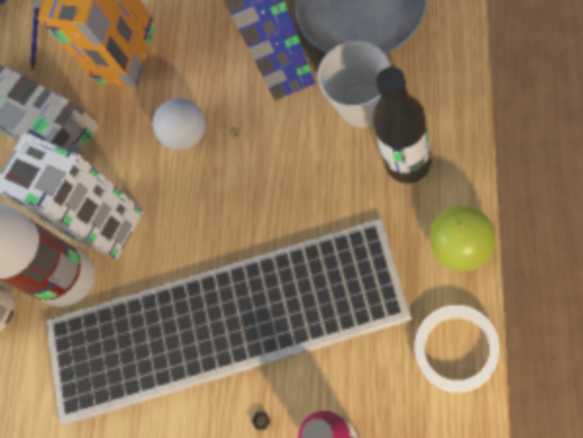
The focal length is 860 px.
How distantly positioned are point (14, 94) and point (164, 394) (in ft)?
1.44

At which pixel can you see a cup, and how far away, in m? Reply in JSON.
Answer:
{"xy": [352, 80], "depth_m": 1.119}

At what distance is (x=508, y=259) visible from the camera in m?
1.88

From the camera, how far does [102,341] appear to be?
1.08 meters

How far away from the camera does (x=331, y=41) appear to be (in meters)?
1.15

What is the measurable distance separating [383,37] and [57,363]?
1.919 feet

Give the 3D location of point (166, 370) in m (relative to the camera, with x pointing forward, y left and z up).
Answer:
(1.050, 0.147, -0.179)

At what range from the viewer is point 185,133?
1103mm

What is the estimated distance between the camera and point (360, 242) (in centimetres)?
104.9

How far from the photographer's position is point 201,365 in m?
1.05

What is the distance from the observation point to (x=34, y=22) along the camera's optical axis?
1260 mm

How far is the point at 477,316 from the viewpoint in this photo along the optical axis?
38.81 inches

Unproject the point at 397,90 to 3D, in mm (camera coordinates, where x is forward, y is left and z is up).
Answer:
(866, -108, 131)
